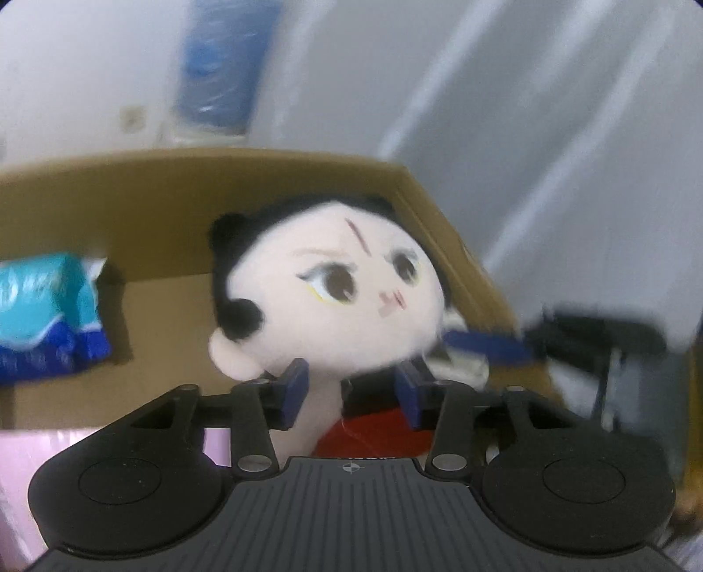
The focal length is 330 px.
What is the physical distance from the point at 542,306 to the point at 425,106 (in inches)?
9.73

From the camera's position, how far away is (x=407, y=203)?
0.246 metres

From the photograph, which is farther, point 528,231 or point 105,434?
point 528,231

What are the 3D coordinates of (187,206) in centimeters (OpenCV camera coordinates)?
(-10.7, -5.3, 18.8)

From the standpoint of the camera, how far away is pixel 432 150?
0.315 meters

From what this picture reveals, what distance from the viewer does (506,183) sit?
0.316 meters

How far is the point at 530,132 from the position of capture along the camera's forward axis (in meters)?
0.272

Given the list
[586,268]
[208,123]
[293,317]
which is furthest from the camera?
[208,123]

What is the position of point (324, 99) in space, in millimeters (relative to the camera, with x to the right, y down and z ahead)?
(-43, -262, 400)

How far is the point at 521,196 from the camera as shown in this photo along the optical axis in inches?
12.65

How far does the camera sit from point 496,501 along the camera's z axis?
4.5cm

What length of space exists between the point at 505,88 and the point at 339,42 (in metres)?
0.234

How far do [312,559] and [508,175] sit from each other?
14.18 inches

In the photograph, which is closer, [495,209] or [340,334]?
[340,334]

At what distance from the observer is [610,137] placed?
0.230 m

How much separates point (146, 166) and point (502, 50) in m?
0.314

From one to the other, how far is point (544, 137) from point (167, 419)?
1.210 ft

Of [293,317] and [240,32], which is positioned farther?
[240,32]

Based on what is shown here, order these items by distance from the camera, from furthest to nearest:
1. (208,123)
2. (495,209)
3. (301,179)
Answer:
1. (208,123)
2. (495,209)
3. (301,179)

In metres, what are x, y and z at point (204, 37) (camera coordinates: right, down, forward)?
(-0.334, -0.559, 0.514)

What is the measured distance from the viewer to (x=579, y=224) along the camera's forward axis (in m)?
0.277

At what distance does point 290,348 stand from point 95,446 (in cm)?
9.8

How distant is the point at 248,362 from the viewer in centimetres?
15.6
